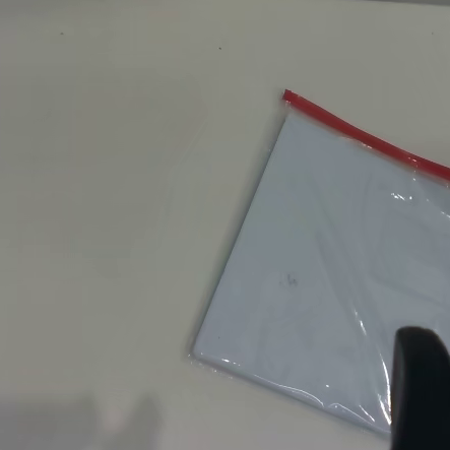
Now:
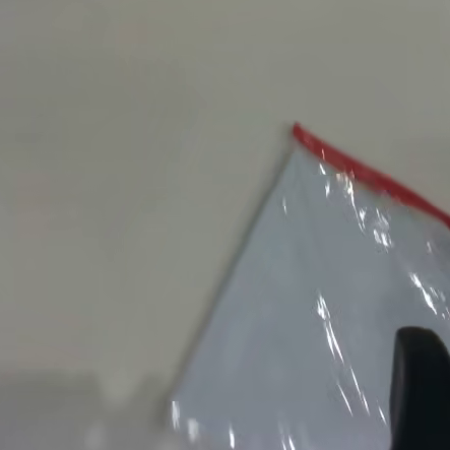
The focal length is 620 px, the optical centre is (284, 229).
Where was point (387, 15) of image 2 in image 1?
[379, 44]
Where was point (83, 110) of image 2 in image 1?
[87, 137]
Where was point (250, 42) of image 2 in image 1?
[247, 70]
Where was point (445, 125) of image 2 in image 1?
[437, 148]
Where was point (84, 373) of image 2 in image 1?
[86, 391]
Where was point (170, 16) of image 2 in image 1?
[170, 47]
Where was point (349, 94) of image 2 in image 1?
[343, 120]
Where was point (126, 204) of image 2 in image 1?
[127, 227]
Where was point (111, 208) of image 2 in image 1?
[112, 231]
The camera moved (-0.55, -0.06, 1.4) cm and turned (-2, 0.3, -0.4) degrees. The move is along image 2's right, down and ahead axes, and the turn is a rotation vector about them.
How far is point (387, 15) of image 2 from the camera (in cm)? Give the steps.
Same point in image 1: (379, 44)
Lens distortion: small
Without the rotation = (379, 44) rotated by (2, -0.3, 0.4) degrees = (378, 21)
Parallax in x = 378 - 387 = -9 px, too small to triangulate
Estimated depth ≈ 54.3 cm
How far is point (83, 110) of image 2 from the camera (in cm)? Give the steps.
Same point in image 1: (87, 137)
Lens distortion: small
Without the rotation = (87, 137) rotated by (2, -0.3, 0.4) degrees = (83, 113)
Parallax in y = 113 - 110 = 3 px, too small to triangulate
Estimated depth ≈ 44.0 cm
